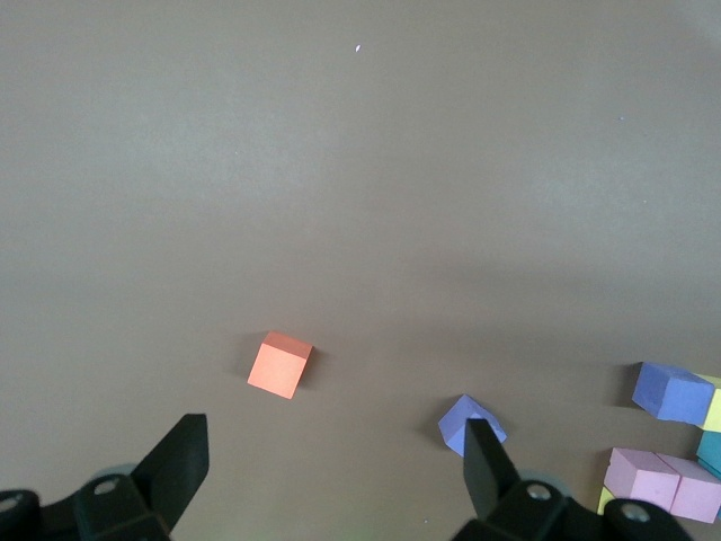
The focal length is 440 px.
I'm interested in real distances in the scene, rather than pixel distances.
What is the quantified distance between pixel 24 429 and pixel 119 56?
1.804ft

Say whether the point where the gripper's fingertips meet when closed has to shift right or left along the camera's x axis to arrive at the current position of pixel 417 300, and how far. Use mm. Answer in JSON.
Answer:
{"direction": "right", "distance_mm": 85}

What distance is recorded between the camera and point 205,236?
1.950ft

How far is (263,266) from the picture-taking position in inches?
23.69

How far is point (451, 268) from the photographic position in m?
0.603

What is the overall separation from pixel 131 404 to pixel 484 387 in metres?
0.517

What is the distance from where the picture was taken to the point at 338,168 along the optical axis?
22.84 inches

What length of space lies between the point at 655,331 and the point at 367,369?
415 millimetres

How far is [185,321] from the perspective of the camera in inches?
24.19

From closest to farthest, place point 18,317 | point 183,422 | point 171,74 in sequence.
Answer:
point 183,422 → point 171,74 → point 18,317

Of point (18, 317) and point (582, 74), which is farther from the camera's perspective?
point (18, 317)

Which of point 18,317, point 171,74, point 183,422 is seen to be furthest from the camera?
point 18,317

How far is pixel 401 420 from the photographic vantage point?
2.101ft

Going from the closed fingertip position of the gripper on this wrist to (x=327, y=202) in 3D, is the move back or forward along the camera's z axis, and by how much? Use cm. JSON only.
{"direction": "forward", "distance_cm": 42.3}

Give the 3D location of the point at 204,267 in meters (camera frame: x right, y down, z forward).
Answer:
(-0.220, -0.011, 0.602)

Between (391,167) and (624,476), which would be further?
(624,476)

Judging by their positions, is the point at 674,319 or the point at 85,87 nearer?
the point at 85,87

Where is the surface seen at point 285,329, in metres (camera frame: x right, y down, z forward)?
(-0.111, 0.077, 0.617)

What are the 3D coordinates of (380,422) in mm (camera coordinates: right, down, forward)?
(24, 215, 641)

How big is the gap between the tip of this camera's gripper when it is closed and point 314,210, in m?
0.454

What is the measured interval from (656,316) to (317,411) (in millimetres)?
505

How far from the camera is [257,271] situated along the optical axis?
0.603m

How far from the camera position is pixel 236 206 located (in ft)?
1.929

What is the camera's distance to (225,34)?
0.552 meters

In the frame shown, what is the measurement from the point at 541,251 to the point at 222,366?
47.7 centimetres

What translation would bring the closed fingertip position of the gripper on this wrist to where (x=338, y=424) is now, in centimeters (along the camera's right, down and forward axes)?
(-2.7, 15.7, 47.7)

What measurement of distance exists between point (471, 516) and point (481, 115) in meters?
0.589
